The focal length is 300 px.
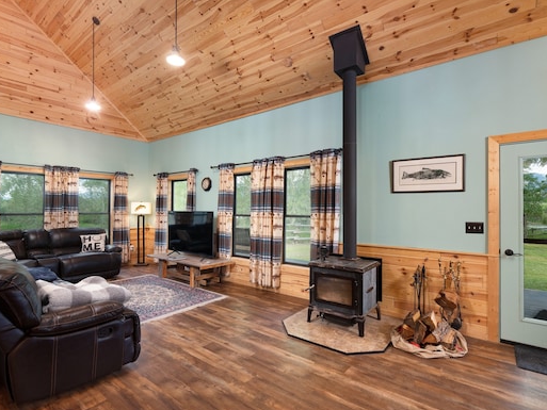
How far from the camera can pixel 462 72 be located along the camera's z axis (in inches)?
128

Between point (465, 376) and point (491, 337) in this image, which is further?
point (491, 337)

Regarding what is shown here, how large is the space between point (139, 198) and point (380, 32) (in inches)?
242

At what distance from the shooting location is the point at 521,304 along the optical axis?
290cm

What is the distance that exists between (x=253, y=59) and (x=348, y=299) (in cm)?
334

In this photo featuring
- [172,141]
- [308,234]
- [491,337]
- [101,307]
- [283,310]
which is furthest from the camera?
[172,141]

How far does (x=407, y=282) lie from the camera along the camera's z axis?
352 centimetres

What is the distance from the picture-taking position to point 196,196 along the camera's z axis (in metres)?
6.16

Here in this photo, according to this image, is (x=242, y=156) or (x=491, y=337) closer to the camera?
(x=491, y=337)

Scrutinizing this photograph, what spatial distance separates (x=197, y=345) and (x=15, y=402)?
1.35 meters

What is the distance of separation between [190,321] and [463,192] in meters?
3.42

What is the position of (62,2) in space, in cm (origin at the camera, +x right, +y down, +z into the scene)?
(-302, -289, 430)

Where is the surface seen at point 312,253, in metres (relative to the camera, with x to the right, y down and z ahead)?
(0.56, 0.70, 4.21)

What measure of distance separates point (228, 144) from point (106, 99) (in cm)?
285

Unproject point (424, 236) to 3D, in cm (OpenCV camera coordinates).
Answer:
(176, 38, 345)

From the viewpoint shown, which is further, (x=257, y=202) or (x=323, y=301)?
(x=257, y=202)

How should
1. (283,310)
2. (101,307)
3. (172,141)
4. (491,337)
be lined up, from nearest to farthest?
(101,307) < (491,337) < (283,310) < (172,141)

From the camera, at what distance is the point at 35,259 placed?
488 centimetres

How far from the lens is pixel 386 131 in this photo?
373cm

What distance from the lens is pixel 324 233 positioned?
416 centimetres

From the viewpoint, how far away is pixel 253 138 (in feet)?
16.9

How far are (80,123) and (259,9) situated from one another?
15.6 feet

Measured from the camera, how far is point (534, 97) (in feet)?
9.45
